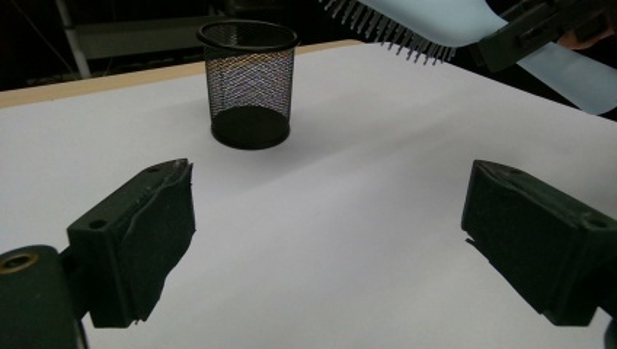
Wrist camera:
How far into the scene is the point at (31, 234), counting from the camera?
20.7 centimeters, roughly.
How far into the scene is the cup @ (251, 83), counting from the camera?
26.8 centimeters, roughly.
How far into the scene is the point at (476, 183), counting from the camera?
8.9 centimeters, roughly.
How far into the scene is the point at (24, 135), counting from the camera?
29.0 centimeters, roughly.
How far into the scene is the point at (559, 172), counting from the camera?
33.7 centimeters, roughly.
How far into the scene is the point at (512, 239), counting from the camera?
7.8 centimeters, roughly.
